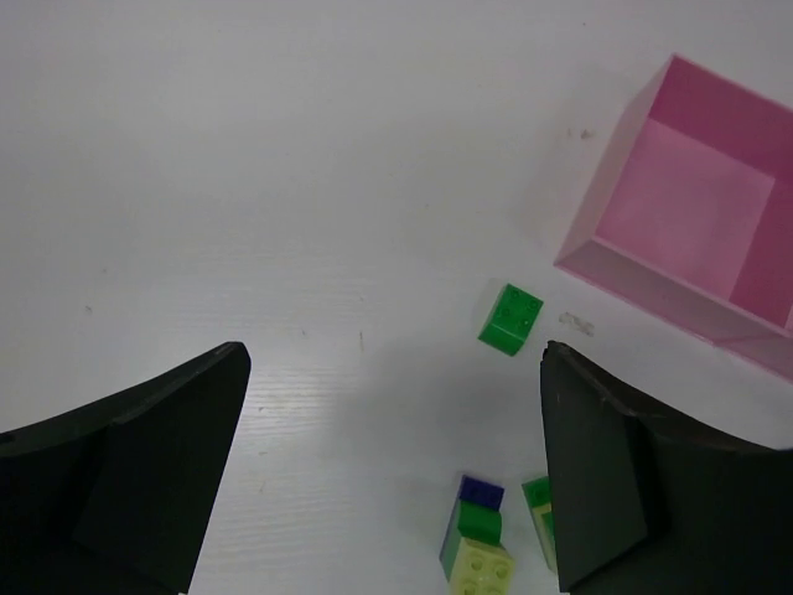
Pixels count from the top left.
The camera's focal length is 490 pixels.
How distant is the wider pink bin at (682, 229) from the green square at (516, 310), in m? 0.169 m
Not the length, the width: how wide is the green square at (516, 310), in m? 0.031 m
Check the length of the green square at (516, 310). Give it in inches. 1.9 in
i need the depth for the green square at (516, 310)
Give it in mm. 373 mm
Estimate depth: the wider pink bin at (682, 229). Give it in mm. 409 mm
